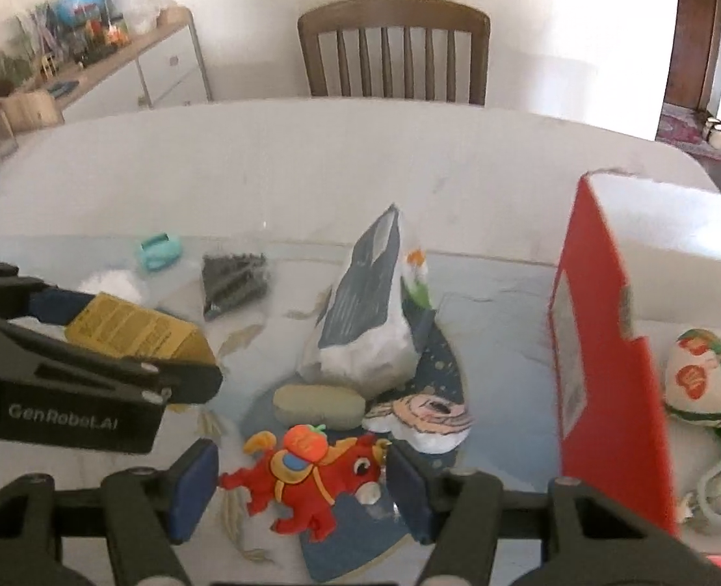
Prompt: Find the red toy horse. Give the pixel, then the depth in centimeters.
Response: (308, 475), 13.7cm

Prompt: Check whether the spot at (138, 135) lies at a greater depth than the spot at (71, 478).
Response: yes

